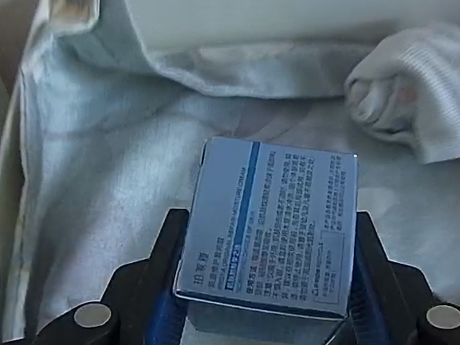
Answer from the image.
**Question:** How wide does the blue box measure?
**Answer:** about 3.6cm

